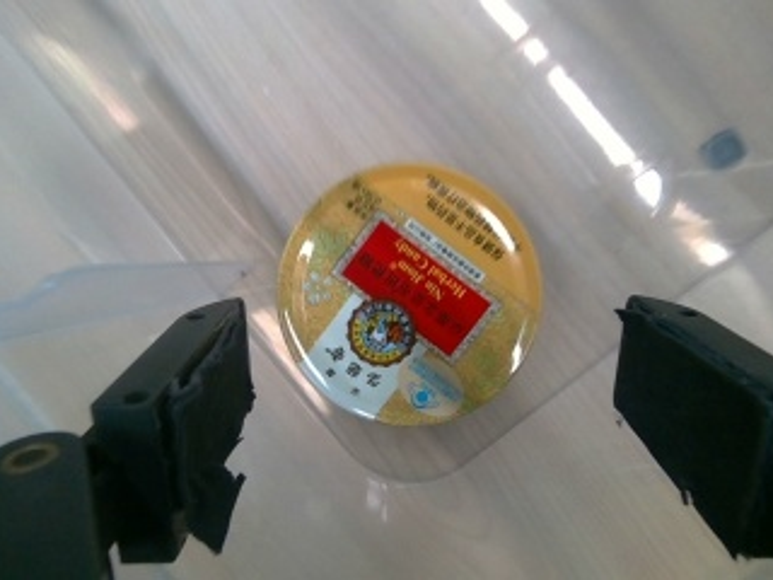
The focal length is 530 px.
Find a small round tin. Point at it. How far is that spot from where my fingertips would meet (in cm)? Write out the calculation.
Where the fingertips would meet: pixel (429, 321), depth: about 11.2 cm
Small round tin: pixel (411, 279), depth: about 13.6 cm
Ahead = object depth - fingertip depth = 13.6 - 11.2 = 2.4 cm
Right of the fingertips: about -0.3 cm
Down from the fingertips: about -0.9 cm
Distance = sqrt(ahead^2 + right^2 + down^2) = sqrt(2.4^2 + (-0.3)^2 + (-0.9)^2) = 2.6 cm
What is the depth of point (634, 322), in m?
0.091
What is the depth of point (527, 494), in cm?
16.7
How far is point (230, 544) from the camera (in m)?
0.173
